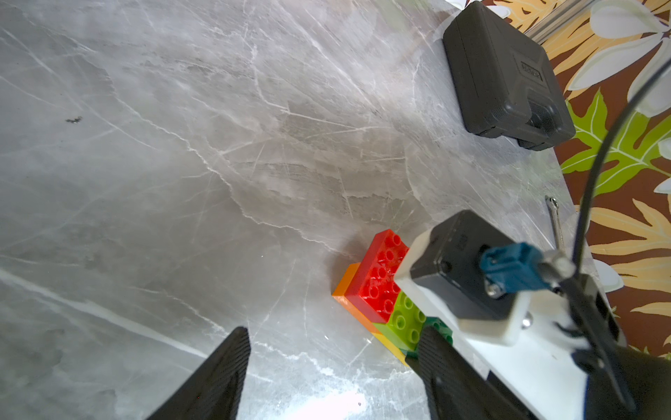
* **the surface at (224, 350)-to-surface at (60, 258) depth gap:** 0.05 metres
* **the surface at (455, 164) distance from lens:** 0.34 metres
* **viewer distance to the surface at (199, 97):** 0.19 metres
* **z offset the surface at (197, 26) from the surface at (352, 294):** 0.03 metres
